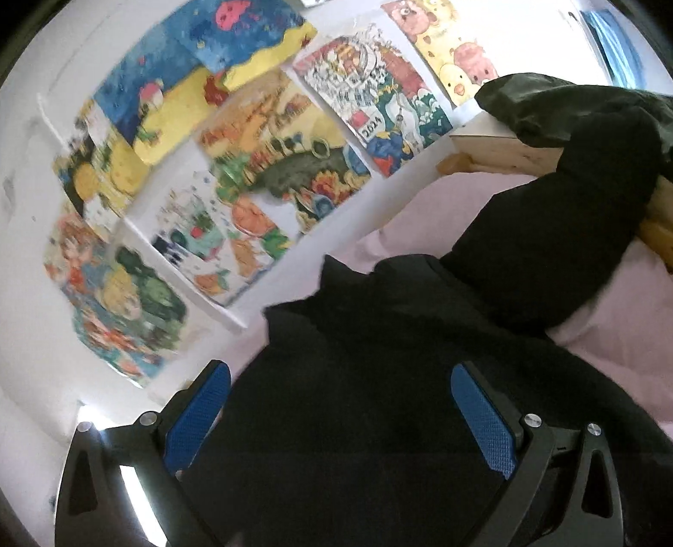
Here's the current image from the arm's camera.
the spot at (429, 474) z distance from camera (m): 0.181
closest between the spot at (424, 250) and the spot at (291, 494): spot at (291, 494)
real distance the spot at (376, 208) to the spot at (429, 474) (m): 0.578
